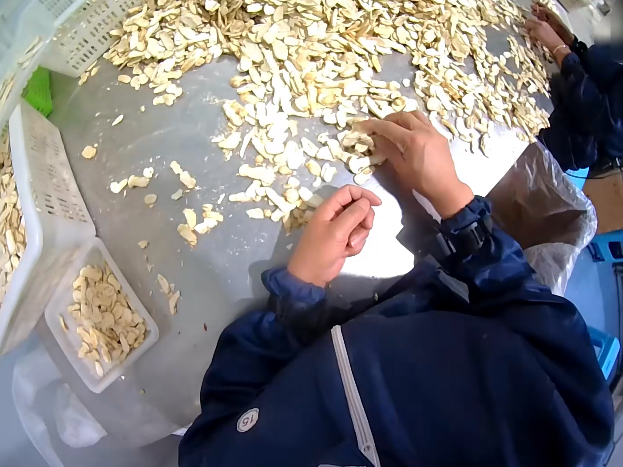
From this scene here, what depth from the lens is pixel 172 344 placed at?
0.377 m

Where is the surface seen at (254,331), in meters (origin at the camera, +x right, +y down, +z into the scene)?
(-0.072, 0.124, 0.326)

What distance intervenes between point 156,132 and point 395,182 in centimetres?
39.6

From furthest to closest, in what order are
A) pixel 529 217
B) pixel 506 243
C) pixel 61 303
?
pixel 529 217
pixel 61 303
pixel 506 243

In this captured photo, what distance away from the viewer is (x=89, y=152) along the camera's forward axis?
36.9cm

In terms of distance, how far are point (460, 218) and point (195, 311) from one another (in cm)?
39.6

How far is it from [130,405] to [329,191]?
0.553 metres

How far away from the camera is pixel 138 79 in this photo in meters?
0.374

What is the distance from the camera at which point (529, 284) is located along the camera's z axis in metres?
0.261

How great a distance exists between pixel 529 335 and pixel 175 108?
22.01 inches

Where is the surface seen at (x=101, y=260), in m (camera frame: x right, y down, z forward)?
(-0.362, 0.046, 0.368)

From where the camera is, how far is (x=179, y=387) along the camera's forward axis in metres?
0.380

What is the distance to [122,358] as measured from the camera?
0.355m

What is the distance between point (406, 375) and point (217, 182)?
0.350 metres

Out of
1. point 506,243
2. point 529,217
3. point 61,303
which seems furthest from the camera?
point 529,217

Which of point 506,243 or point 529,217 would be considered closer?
point 506,243

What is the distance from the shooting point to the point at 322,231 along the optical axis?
0.316 meters

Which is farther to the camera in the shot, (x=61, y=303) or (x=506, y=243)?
(x=61, y=303)

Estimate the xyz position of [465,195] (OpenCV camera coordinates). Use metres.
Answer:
(0.200, -0.049, 0.313)

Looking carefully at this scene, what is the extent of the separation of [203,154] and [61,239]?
264 millimetres

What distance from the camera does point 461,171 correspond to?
0.401 meters

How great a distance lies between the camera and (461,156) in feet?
1.313
